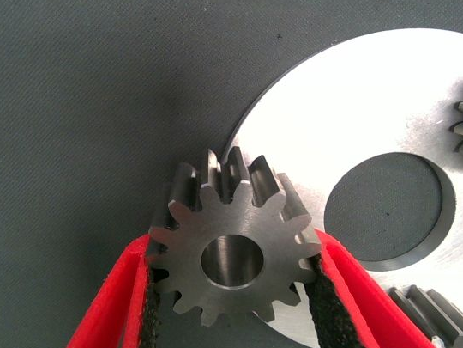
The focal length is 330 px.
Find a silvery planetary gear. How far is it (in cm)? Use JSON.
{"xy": [231, 259], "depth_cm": 8.8}
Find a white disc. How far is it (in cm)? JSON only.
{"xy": [351, 112], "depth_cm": 11.9}
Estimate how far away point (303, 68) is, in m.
0.116
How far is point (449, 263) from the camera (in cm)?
13.4
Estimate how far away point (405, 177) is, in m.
0.131
